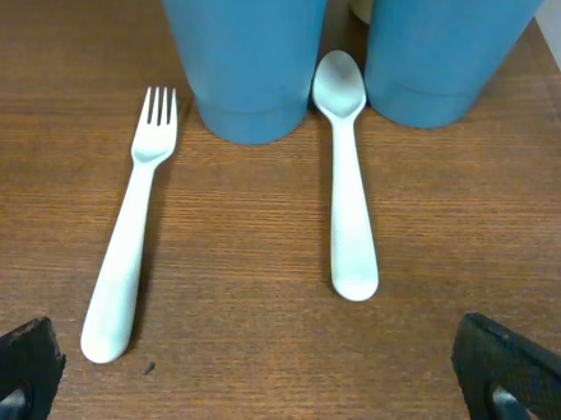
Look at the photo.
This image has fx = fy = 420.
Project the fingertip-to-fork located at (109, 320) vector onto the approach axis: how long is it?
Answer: 2.8 inches
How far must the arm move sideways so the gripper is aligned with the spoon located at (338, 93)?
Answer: right 1.9 inches
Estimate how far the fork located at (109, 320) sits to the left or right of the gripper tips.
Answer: left 2.7 inches
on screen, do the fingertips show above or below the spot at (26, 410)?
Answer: above
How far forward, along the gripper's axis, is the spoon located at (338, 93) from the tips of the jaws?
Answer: 7.3 inches
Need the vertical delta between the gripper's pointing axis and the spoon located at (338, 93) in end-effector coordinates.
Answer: up 0.6 inches
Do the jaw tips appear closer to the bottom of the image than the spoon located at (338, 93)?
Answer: yes
